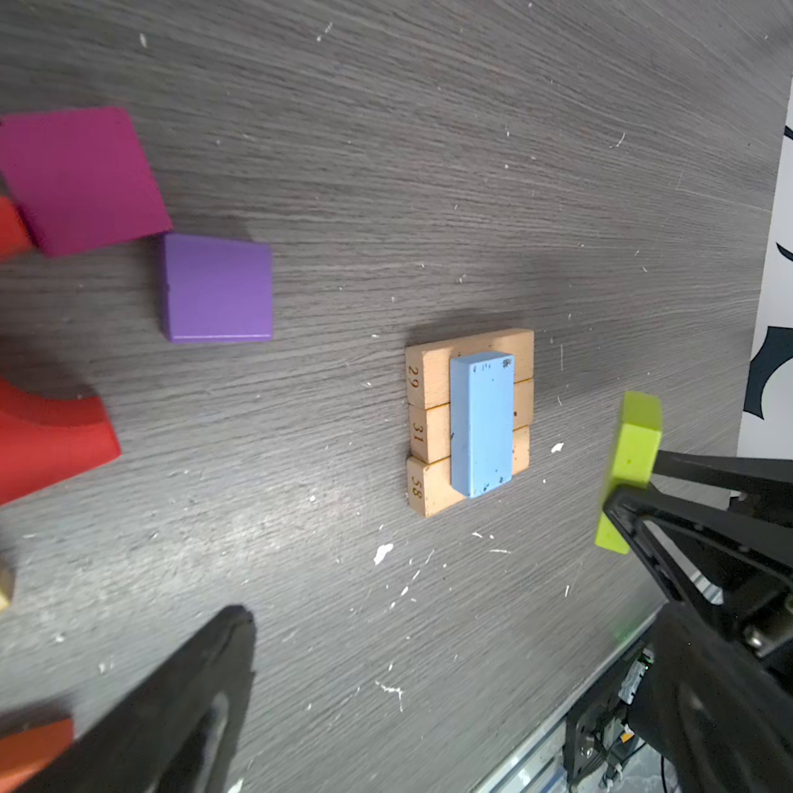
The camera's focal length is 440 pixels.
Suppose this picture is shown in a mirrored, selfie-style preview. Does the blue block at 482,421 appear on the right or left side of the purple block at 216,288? left
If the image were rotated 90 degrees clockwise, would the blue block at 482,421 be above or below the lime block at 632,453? above
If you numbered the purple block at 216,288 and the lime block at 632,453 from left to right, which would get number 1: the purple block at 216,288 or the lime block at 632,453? the purple block
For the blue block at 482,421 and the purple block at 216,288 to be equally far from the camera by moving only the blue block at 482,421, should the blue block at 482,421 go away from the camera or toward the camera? toward the camera
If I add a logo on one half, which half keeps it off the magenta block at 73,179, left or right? right
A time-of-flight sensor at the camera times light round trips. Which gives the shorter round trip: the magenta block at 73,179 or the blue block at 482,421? the magenta block
